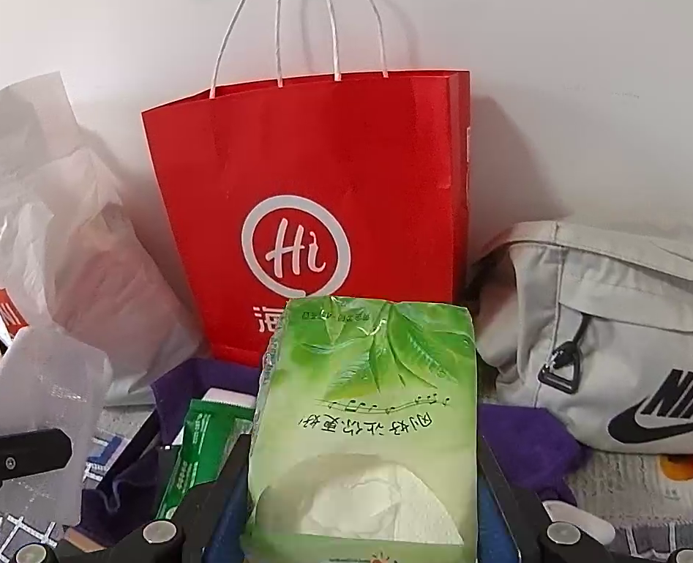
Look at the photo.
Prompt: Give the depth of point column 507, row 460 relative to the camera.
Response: The z-distance from the camera to point column 507, row 460 is 30.7 cm.

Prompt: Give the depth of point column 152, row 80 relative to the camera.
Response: The z-distance from the camera to point column 152, row 80 is 41.3 cm.

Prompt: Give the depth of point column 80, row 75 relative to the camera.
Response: The z-distance from the camera to point column 80, row 75 is 42.6 cm.

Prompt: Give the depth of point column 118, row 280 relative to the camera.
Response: The z-distance from the camera to point column 118, row 280 is 37.0 cm.

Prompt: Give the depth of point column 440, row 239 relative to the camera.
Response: The z-distance from the camera to point column 440, row 239 is 29.9 cm.

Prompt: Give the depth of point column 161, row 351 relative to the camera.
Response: The z-distance from the camera to point column 161, row 351 is 40.6 cm.

